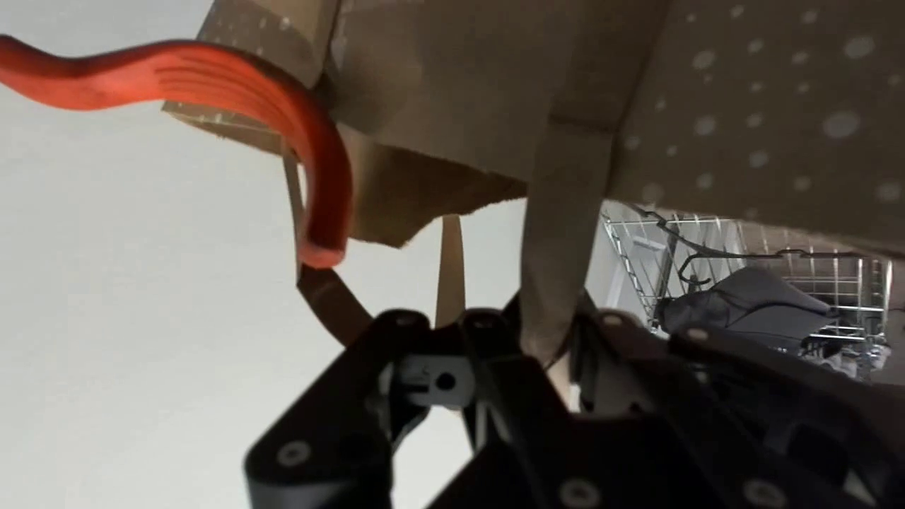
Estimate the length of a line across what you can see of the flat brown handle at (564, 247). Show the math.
Physical span ≈ 1.7 cm
Endpoints: (521, 238), (591, 253)
Apparent span = √((591 - 521)² + (253 - 238)²) = 72 px
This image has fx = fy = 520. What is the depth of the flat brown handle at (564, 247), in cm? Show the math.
Depth = focal length · physical span / apparent span = 520 · 1.7 / 72 = 12.3 cm
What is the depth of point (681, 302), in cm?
100.5
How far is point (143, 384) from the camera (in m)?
0.450
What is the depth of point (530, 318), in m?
0.133
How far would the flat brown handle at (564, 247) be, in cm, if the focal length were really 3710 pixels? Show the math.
Depth = focal length · physical span / apparent span = 3710 · 1.7 / 72 = 87.6 cm
